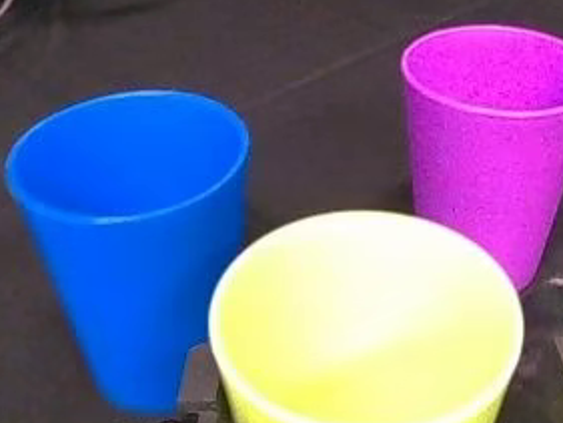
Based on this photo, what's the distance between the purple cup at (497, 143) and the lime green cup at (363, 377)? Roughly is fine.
8 centimeters
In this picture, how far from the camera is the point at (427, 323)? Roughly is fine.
18 centimeters
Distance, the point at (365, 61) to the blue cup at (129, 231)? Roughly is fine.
27 centimeters
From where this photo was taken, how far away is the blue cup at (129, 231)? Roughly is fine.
19 centimeters
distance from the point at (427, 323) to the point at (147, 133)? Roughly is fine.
11 centimeters
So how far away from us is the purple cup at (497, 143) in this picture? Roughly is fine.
23 centimeters
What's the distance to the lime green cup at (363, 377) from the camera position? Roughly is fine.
20 centimeters
